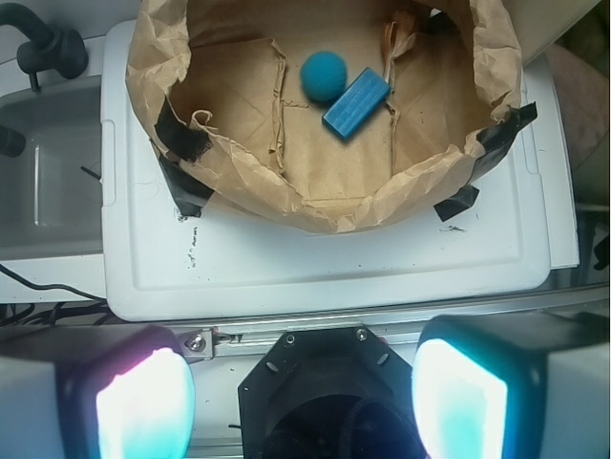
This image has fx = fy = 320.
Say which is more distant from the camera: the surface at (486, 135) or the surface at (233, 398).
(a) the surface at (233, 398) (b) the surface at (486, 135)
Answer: a
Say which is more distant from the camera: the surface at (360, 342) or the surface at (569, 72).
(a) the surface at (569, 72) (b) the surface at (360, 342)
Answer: a
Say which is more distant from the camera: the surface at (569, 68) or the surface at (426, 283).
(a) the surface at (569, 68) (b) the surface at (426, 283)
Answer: a
